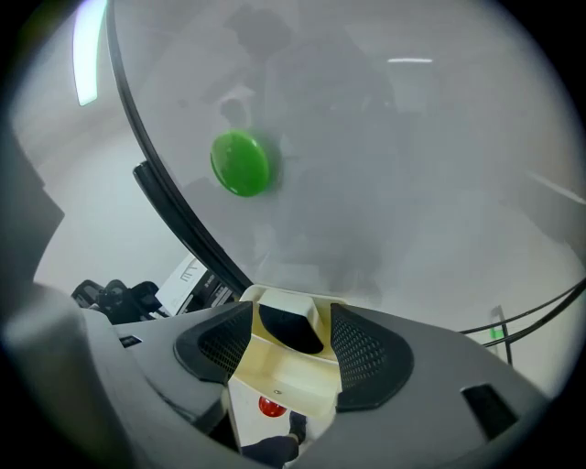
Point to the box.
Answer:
(280,380)

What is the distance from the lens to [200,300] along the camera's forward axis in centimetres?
45.6

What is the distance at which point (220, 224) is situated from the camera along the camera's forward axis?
102 millimetres

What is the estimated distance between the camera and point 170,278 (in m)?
0.587

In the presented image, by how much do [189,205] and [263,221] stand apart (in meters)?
0.077

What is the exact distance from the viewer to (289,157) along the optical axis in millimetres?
49

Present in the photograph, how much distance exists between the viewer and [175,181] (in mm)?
87

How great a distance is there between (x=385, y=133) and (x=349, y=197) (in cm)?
2.6

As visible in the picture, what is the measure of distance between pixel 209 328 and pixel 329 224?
7.8cm

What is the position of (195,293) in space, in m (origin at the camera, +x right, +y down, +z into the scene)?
(-0.381, 0.232, 0.444)

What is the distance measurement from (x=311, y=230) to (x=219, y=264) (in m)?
0.128

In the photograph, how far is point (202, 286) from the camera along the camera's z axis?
0.477 m

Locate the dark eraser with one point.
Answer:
[290,336]

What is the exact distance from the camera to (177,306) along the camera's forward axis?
38.7cm

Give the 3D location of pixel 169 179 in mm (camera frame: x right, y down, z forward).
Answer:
(-102, -45, 86)

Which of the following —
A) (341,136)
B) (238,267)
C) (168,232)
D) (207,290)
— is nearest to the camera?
(341,136)

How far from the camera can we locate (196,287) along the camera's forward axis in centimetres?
45.4

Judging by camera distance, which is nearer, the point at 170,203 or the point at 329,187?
the point at 329,187

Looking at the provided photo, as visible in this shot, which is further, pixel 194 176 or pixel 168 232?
pixel 168 232
